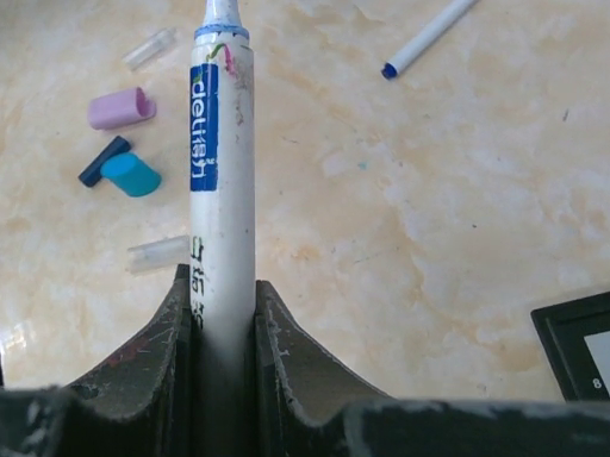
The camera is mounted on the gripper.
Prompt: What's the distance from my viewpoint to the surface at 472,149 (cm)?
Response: Somewhere near 28.6 centimeters.

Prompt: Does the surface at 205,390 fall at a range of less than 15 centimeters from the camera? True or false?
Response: true

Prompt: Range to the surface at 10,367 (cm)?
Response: It's about 30.8 centimeters away.

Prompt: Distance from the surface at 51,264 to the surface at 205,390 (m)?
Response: ~0.263 meters

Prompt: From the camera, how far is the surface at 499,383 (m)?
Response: Close to 0.245 meters.

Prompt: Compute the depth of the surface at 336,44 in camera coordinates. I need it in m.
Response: The surface at 336,44 sits about 0.329 meters away.

